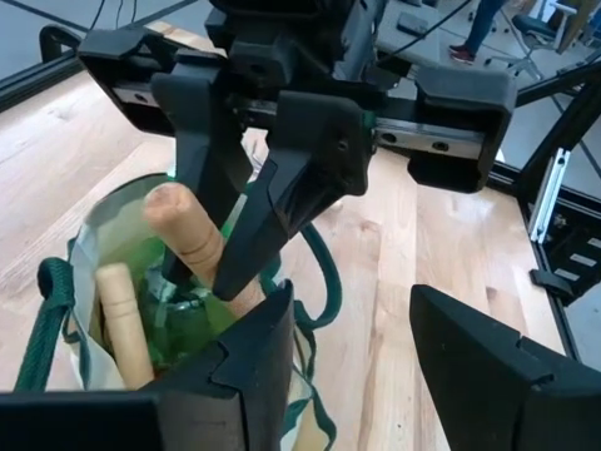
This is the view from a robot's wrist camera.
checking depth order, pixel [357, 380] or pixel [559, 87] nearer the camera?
Pixel [357, 380]
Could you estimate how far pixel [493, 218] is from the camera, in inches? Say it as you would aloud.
Twenty-four inches
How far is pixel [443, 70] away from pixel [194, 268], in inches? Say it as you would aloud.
Four inches
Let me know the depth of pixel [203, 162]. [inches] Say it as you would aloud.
Six inches
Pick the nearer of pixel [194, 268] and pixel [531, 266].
Pixel [194, 268]
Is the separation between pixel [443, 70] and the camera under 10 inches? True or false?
True
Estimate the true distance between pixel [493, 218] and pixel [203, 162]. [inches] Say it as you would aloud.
Twenty-two inches
